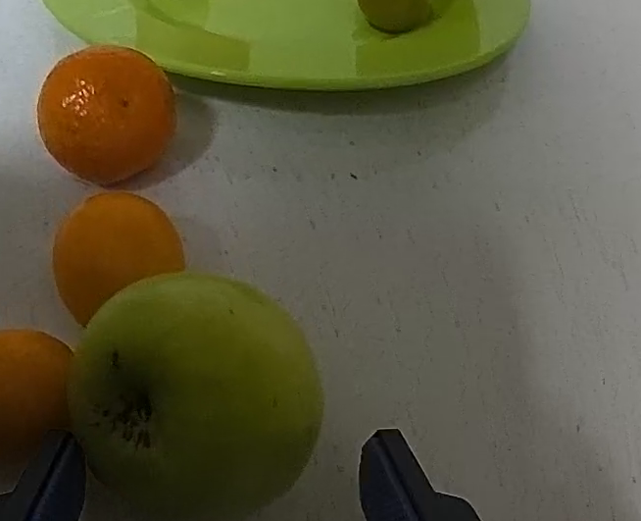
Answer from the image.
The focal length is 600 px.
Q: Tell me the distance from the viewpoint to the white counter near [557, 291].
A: About 17.4cm
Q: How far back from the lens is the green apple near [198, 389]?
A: About 9.6cm
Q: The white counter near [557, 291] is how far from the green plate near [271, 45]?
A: About 13.1cm
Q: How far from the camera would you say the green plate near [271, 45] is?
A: About 21.4cm
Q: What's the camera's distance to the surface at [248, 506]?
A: About 9.9cm
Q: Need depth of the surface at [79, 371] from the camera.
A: About 10.3cm
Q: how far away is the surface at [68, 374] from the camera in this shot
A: About 10.7cm
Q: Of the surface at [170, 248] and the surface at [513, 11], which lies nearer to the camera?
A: The surface at [170, 248]
